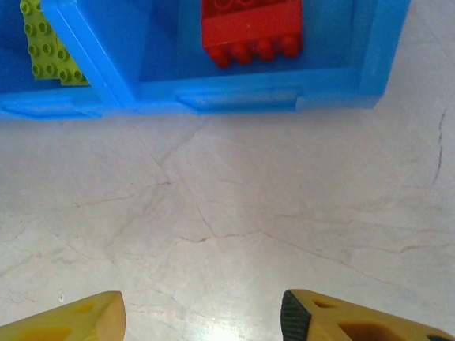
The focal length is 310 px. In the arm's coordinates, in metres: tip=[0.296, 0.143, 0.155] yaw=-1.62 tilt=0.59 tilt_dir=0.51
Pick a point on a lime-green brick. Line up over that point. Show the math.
Lime-green brick: at (54, 62)
Spot straight below the gripper: (268, 242)
Error right in the image ≈ -0.170 m
Error up in the image ≈ 0.150 m
Image right, in the arm's axes = (cos(yaw), sin(yaw)) = (cos(-1.62), sin(-1.62)) = (-0.049, -0.999)
Image up, in the arm's axes = (-sin(yaw), cos(yaw)) = (0.999, -0.049)
Move = error right × image right + error up × image up = -0.170 × (-0.049, -0.999) + 0.150 × (0.999, -0.049) = (0.158, 0.162) m
Goal = tip + move = (0.296, 0.143) + (0.158, 0.162) = (0.454, 0.305) m
Length of the move = √(0.158² + 0.162²) = 0.226 m
Lined up already (within 0.02 m)? 0.226 ≥ 0.02, so no
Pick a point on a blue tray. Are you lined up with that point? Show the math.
Blue tray: at (141, 57)
Spot straight below the gripper: (268, 242)
Error right in the image ≈ -0.067 m
Error up in the image ≈ 0.123 m
Image right, in the arm's axes = (cos(yaw), sin(yaw)) = (cos(-1.62), sin(-1.62)) = (-0.049, -0.999)
Image up, in the arm's axes = (-sin(yaw), cos(yaw)) = (0.999, -0.049)
Move = error right × image right + error up × image up = -0.067 × (-0.049, -0.999) + 0.123 × (0.999, -0.049) = (0.126, 0.061) m
Goal = tip + move = (0.296, 0.143) + (0.126, 0.061) = (0.422, 0.204) m
Length of the move = √(0.126² + 0.061²) = 0.140 m
Lined up (within 0.02 m)? 0.140 ≥ 0.02, so no
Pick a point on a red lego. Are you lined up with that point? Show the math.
Red lego: at (242, 29)
Spot straight below the gripper: (268, 242)
Error right in the image ≈ -0.008 m
Error up in the image ≈ 0.140 m
Image right, in the arm's axes = (cos(yaw), sin(yaw)) = (cos(-1.62), sin(-1.62)) = (-0.049, -0.999)
Image up, in the arm's axes = (-sin(yaw), cos(yaw)) = (0.999, -0.049)
Move = error right × image right + error up × image up = -0.008 × (-0.049, -0.999) + 0.140 × (0.999, -0.049) = (0.140, 0.001) m
Goal = tip + move = (0.296, 0.143) + (0.140, 0.001) = (0.436, 0.144) m
Length of the move = √(0.140² + 0.001²) = 0.140 m
Lined up (within 0.02 m)? 0.140 ≥ 0.02, so no
